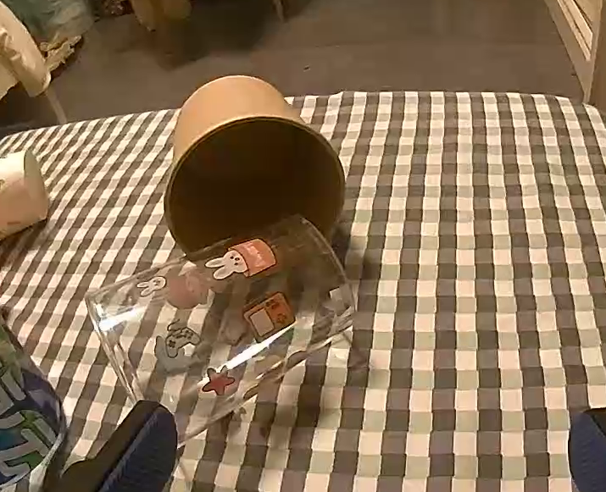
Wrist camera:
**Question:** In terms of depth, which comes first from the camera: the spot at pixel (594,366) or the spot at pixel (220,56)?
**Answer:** spot at pixel (594,366)

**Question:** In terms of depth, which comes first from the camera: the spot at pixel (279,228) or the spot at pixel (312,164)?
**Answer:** spot at pixel (279,228)

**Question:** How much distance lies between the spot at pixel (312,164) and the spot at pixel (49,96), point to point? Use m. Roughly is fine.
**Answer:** 1.7

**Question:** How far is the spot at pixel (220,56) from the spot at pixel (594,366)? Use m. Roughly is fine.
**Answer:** 1.8

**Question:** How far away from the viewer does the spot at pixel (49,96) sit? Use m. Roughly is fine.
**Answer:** 1.6

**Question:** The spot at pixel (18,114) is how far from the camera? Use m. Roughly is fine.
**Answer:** 1.7

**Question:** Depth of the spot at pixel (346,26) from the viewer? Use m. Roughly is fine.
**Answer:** 1.8

